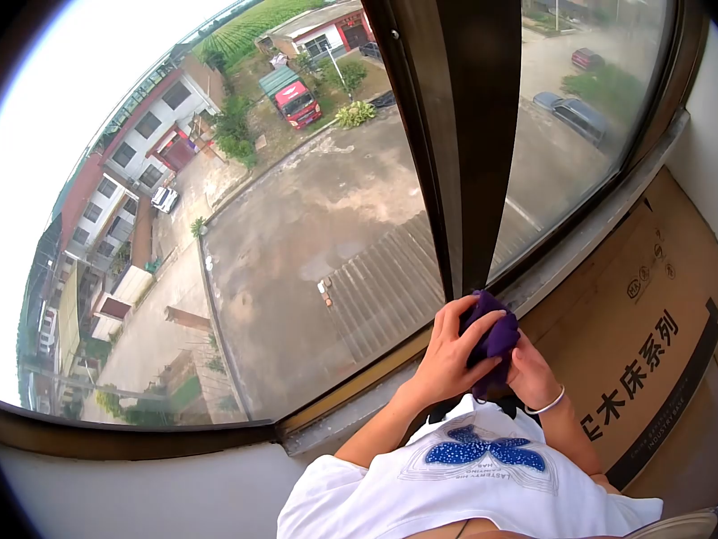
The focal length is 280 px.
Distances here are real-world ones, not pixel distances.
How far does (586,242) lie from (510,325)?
731mm

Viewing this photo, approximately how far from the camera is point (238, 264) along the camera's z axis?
291.14 inches

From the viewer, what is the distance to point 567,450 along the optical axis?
0.245 metres

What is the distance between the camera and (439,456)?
0.258m

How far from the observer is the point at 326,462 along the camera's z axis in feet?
1.088

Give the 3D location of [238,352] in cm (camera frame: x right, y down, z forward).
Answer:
(-323.4, 212.8, 659.5)

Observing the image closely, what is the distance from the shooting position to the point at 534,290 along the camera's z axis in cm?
71.7

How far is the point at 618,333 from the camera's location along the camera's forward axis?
101.7 centimetres

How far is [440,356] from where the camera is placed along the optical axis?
0.329m

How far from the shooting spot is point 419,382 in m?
0.334

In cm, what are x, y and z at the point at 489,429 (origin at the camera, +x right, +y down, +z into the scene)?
(20.8, 25.8, 35.8)

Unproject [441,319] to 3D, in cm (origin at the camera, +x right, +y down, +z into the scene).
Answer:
(10.7, 6.5, 34.5)

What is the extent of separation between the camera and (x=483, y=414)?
1.302 feet
